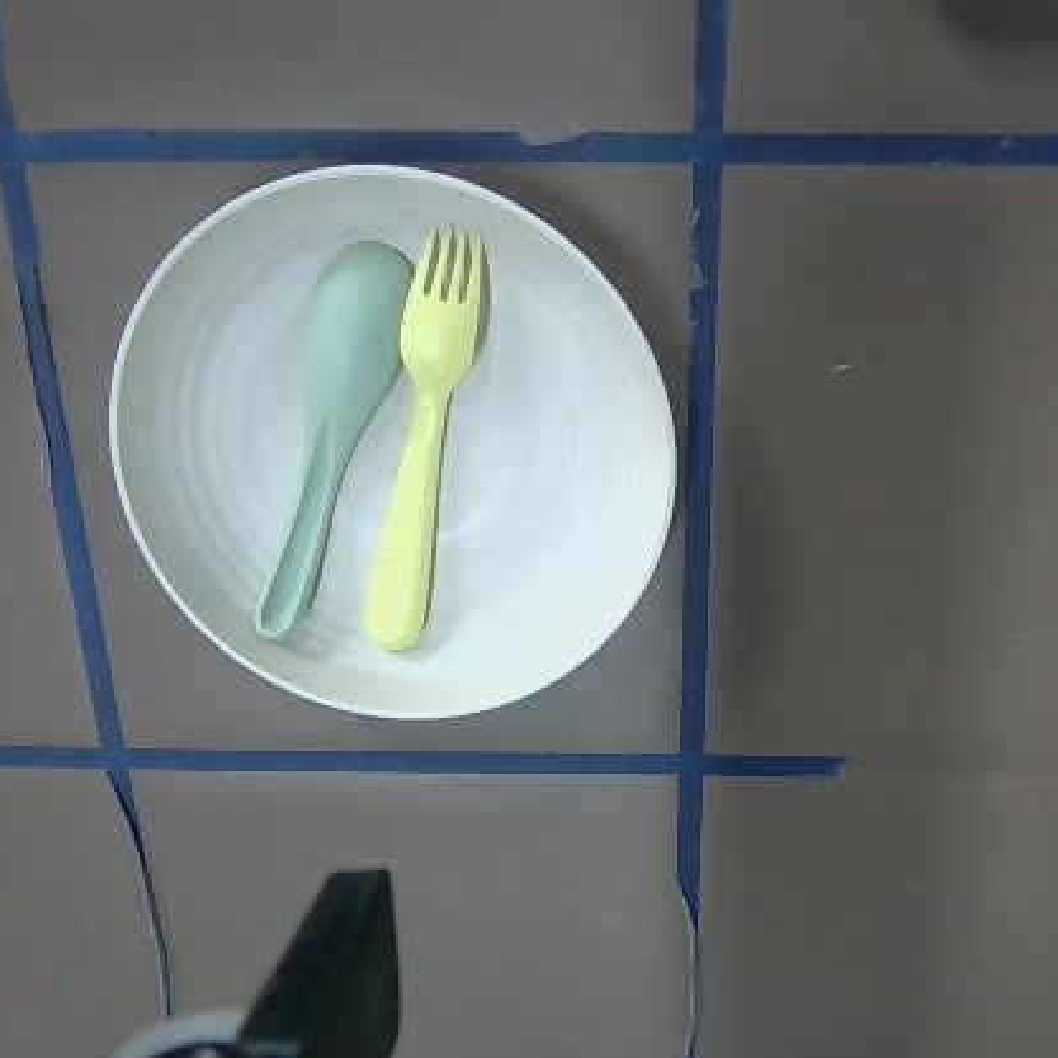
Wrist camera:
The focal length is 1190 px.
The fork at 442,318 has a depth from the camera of 402 mm.
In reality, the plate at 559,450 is 194 mm wide.
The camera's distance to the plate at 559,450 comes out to 434 mm.
